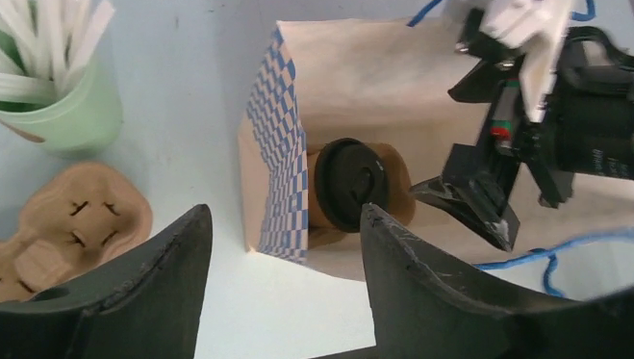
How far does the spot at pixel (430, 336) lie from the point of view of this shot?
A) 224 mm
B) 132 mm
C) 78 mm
C)
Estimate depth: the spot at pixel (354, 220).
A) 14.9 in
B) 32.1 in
A)
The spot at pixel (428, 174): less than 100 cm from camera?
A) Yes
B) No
A)
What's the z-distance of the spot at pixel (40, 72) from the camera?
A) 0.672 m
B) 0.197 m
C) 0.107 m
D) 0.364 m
D)
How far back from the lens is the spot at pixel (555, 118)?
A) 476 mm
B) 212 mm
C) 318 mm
B)
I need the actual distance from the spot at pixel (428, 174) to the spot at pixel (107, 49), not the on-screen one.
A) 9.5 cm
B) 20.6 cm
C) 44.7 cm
C)
